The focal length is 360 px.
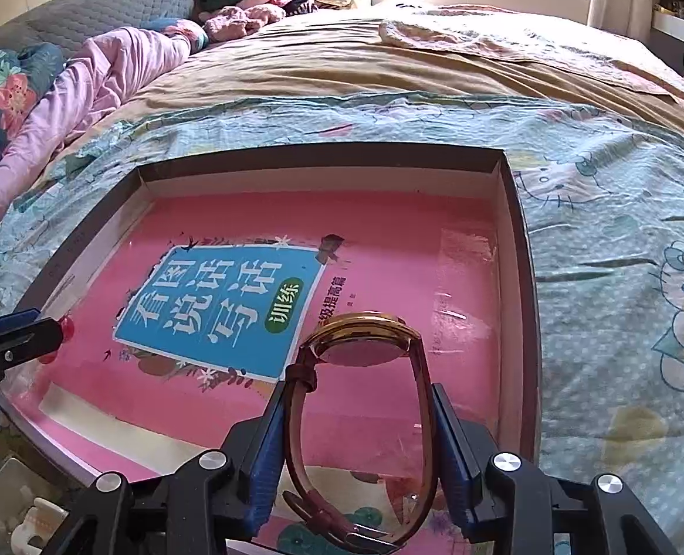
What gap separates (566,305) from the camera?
6.19 inches

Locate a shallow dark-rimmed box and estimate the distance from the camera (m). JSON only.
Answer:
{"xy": [521, 247], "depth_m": 0.147}

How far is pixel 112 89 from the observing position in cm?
74.0

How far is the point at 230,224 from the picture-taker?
9.74 inches

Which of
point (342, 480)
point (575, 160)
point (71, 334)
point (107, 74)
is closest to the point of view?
point (342, 480)

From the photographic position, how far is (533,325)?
0.116m

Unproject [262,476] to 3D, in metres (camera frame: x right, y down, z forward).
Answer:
(-0.019, 0.045, 0.072)

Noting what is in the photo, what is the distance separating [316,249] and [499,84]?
369 mm

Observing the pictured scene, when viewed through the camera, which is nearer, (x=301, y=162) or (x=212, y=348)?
(x=212, y=348)

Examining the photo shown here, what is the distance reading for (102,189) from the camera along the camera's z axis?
1.199 feet

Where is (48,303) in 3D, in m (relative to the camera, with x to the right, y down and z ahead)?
(-0.223, 0.014, 0.205)

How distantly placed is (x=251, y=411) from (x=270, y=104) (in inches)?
16.26

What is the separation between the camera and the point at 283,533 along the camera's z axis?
109 mm

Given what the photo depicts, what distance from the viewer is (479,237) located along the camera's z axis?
0.199m

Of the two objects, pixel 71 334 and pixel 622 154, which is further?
pixel 622 154

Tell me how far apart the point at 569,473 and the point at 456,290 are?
10.4 cm

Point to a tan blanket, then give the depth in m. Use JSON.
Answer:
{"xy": [363, 65], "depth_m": 0.514}

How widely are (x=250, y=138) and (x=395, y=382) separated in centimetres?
32.3

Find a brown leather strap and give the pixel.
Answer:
(429,426)

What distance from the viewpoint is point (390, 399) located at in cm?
14.2
